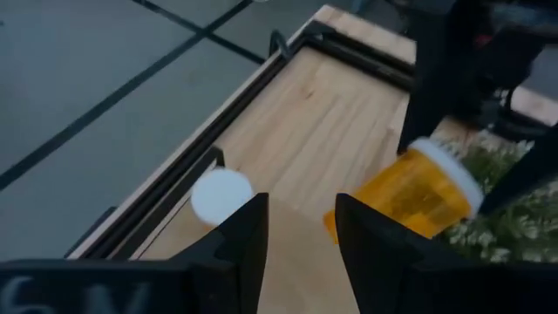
Question: Which would the camera see as farther away: the surface at x=402, y=144 or the surface at x=370, y=258?
Answer: The surface at x=402, y=144.

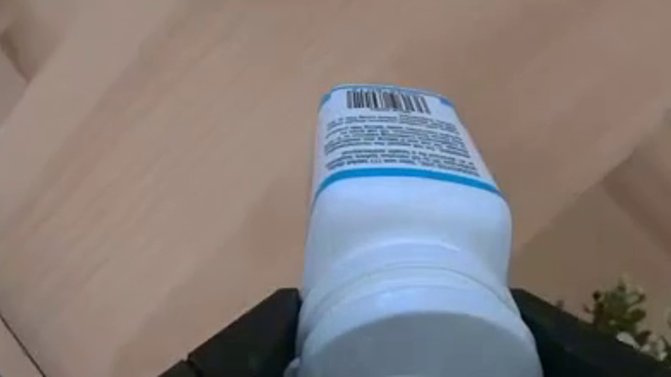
Question: Which would the camera see as farther away: the surface at x=611, y=155 or the surface at x=479, y=304?
Answer: The surface at x=611, y=155.

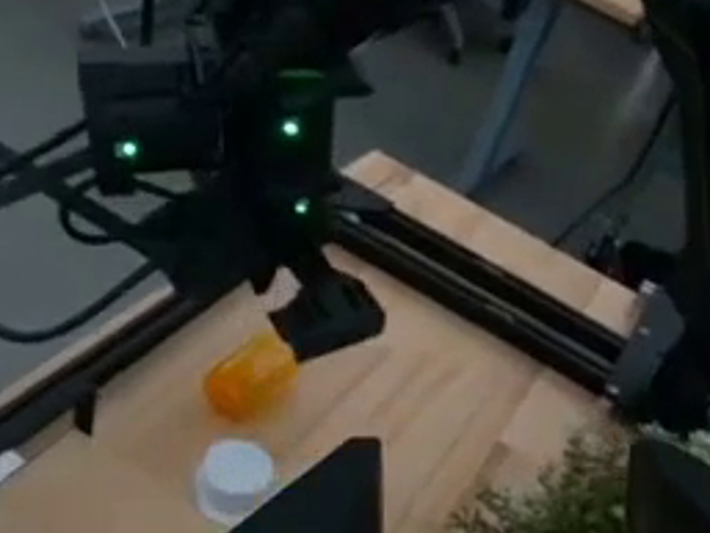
Question: Which would the camera see as farther away: the surface at x=426, y=142 or the surface at x=216, y=186?
Answer: The surface at x=426, y=142.

